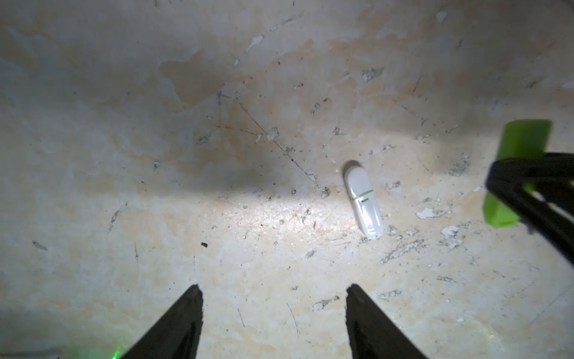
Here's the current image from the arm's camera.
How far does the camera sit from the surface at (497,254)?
~0.176 metres
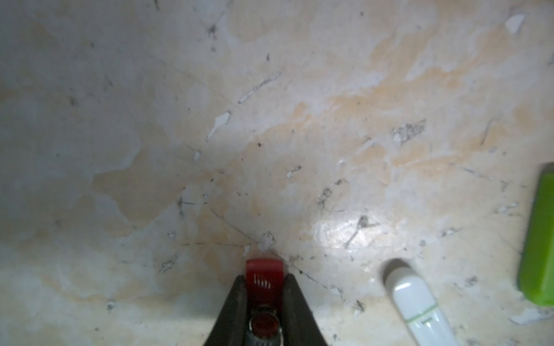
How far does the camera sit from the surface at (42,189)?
~0.079 metres
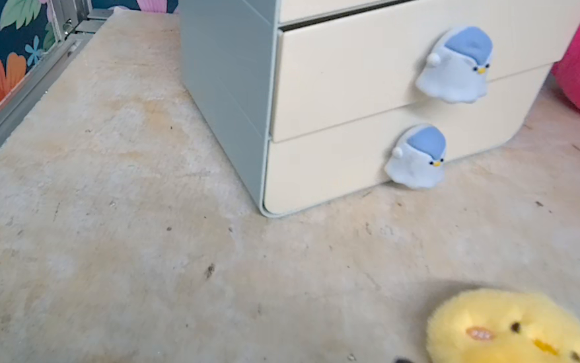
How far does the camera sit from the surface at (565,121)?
~0.349 metres
